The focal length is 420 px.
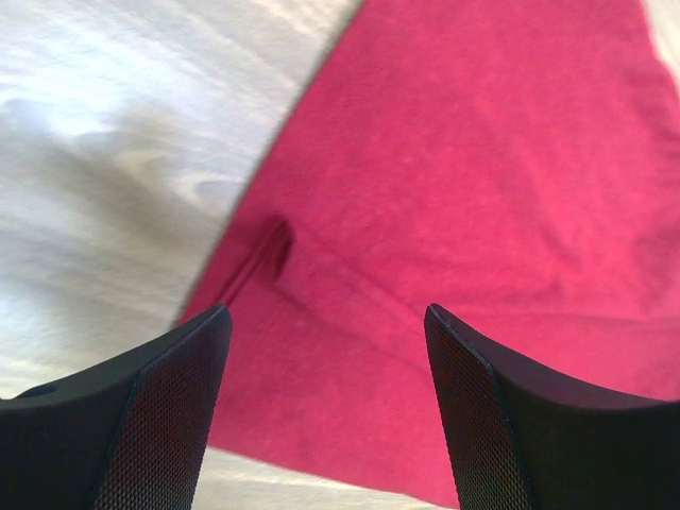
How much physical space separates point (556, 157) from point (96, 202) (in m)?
0.26

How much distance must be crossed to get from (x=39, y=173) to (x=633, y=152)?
0.36 m

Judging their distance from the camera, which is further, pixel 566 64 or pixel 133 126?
pixel 566 64

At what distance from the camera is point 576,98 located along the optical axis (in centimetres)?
26.2

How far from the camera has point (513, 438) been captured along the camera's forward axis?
0.07 metres

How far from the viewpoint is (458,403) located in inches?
4.32

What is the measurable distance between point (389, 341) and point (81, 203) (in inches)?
6.46

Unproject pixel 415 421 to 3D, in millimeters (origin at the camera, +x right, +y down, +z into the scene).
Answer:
(46, 101, 261)

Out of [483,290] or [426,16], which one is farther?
[483,290]

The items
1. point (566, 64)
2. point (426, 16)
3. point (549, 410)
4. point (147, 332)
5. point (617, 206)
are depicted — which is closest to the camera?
point (549, 410)

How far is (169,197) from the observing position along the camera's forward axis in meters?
0.17

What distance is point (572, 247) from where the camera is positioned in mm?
291

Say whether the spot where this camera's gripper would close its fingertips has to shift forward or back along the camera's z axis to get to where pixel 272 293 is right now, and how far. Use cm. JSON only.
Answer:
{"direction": "forward", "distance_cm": 5.0}

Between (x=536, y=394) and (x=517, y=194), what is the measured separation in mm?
212

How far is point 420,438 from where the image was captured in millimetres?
266

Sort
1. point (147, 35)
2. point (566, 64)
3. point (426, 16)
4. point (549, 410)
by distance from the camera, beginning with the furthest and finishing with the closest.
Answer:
point (566, 64), point (426, 16), point (147, 35), point (549, 410)

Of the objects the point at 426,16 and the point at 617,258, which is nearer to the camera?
the point at 426,16

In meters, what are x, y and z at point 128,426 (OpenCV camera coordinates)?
(-0.042, 0.033, 0.080)

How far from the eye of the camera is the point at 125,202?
6.45 inches

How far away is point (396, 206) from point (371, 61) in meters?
0.07

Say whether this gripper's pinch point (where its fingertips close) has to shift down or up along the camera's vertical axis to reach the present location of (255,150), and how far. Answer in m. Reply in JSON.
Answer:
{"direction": "up", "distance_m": 0.067}

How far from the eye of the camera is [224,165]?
0.582 feet

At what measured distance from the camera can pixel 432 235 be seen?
234 mm

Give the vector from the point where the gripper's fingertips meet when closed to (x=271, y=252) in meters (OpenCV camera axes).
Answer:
(-0.027, -0.022, 0.045)

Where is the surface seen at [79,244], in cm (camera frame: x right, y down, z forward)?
(-10.2, -0.6, 16.0)

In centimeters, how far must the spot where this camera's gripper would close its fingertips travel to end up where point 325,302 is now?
6.4

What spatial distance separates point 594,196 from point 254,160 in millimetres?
243
